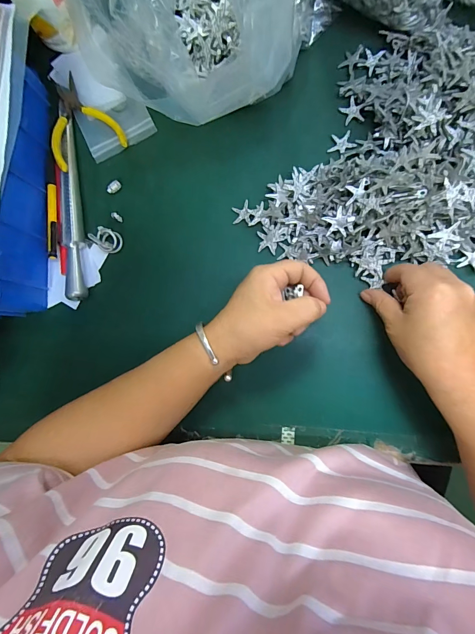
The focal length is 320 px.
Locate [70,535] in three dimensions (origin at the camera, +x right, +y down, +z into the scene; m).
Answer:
(-0.086, 0.113, 0.171)

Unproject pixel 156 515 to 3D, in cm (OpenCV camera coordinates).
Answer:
(-4.3, 10.5, 17.5)

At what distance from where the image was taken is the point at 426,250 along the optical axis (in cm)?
30.4

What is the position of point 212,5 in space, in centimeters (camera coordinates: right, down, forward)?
(-2.5, -31.1, 31.1)

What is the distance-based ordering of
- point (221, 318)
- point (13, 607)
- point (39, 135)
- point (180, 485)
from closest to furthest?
point (13, 607), point (180, 485), point (221, 318), point (39, 135)

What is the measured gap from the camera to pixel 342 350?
32.4 cm

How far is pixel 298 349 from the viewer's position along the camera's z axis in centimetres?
32.8

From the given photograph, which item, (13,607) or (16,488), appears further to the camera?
(16,488)

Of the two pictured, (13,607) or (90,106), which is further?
(90,106)

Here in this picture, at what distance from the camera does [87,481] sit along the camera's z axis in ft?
0.721

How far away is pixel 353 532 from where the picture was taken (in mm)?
191

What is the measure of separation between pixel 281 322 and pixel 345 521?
0.134 m

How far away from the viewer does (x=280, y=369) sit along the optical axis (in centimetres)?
32.9

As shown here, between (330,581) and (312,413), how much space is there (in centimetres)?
16.1

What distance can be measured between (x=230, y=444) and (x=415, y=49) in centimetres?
42.4

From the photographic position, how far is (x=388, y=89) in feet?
1.036

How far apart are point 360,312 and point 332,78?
0.262m

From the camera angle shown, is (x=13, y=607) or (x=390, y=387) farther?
(x=390, y=387)

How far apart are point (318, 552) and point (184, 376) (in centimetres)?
14.4

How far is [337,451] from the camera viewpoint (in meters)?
0.254

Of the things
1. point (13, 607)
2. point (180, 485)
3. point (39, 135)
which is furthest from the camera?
point (39, 135)

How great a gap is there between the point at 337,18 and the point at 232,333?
0.378m

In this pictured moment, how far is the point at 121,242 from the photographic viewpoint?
0.359 meters
